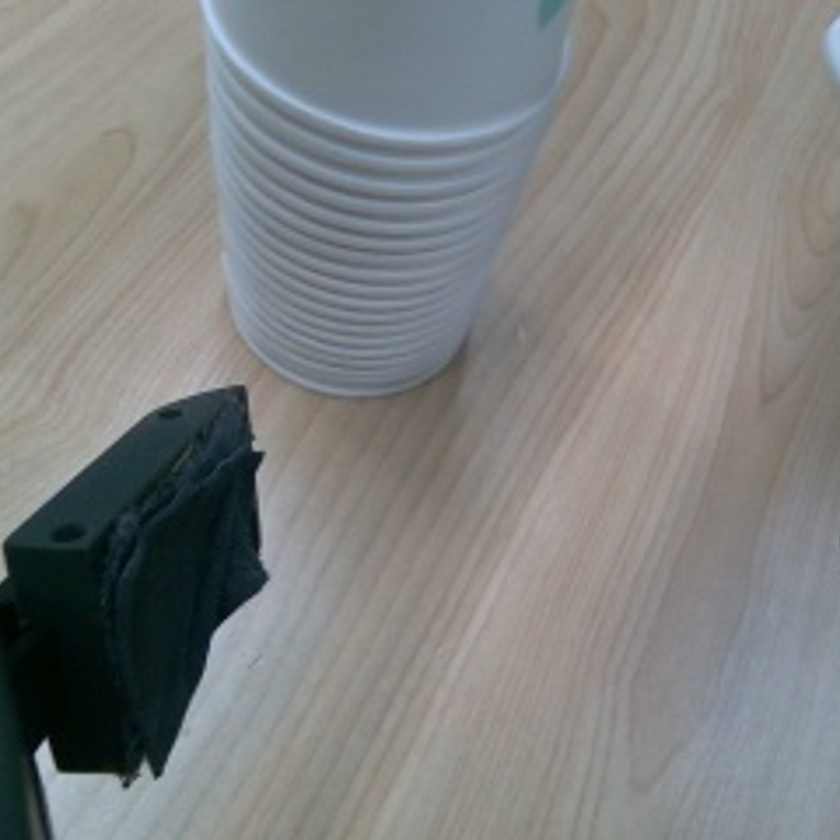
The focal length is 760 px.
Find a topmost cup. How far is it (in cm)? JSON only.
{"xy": [435, 68], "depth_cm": 12.5}
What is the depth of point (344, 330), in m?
0.187
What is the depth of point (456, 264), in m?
0.175
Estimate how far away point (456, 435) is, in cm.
21.6
